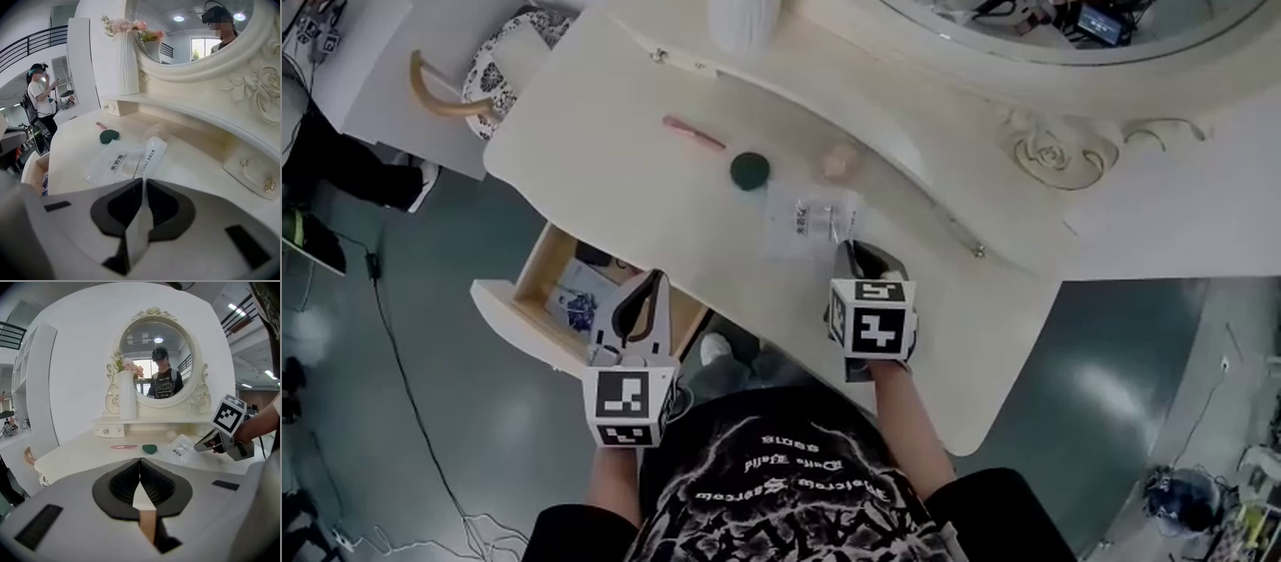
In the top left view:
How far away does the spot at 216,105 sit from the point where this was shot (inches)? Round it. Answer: 6
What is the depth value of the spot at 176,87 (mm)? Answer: 215
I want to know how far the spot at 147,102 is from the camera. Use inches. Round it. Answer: 8
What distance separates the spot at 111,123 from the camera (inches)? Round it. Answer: 12
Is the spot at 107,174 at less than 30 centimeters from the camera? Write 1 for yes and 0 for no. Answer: 1
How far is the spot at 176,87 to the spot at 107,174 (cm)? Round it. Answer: 29
